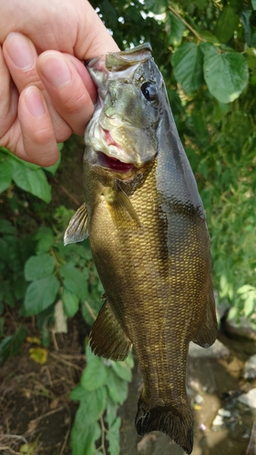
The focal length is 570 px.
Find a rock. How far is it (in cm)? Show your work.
Position in the image: (209, 351)
Edges: (189, 351), (229, 350)
Span in the image = sqrt((229 - 189)**2 + (351 - 350)**2) = 40 px
True span ~ 9.7 cm
Depth = focal length * true span / span in the image = 570 * 9.7 / 40 = 138.2 cm
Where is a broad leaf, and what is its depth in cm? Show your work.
Position in the image: (224, 73)
Edges: (209, 43), (235, 98)
Span in the image = sqrt((235 - 209)**2 + (98 - 43)**2) = 61 px
True span ~ 5.6 cm
Depth = focal length * true span / span in the image = 570 * 5.6 / 61 = 52.3 cm
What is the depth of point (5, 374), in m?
0.946
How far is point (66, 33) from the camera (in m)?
0.450
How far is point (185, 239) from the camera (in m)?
0.466
